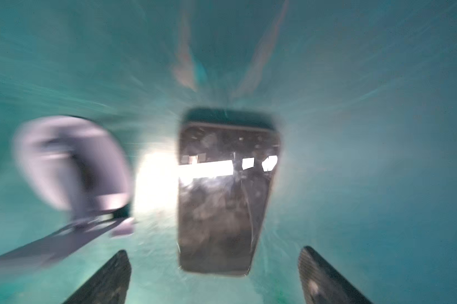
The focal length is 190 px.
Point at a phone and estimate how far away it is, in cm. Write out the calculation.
Pixel: (225, 201)
Opposite edges: (177, 187), (269, 197)
Apparent span = √((269 − 177)² + (197 − 187)²) = 93 px
Actual span ≈ 7.3 cm
Distance from the camera = focal length × actual span ÷ apparent span = 190 × 7.3 ÷ 93 = 14.9 cm
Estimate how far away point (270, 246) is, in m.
0.171
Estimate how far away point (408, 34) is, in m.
0.102
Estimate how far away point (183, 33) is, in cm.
10.4
